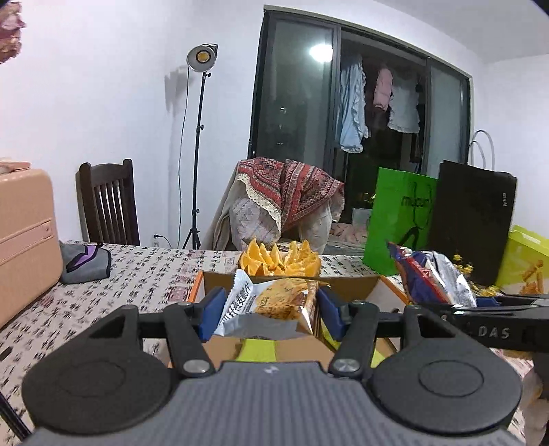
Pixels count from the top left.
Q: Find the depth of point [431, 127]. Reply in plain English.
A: I'd estimate 2.02 m.
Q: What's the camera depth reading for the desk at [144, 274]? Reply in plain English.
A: The camera is 0.50 m from the desk at [144, 274].
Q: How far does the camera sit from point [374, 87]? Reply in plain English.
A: About 2.37 m from the camera.
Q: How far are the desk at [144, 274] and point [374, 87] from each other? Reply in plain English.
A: Straight line: 2.87 m.
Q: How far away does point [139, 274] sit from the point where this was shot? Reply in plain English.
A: 0.50 m, roughly.
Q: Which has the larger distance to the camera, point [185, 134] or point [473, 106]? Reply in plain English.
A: That's point [473, 106].
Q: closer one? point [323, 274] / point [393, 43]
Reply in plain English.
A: It looks like point [323, 274] is nearer.
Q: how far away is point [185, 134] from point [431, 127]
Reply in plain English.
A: 2.21 m
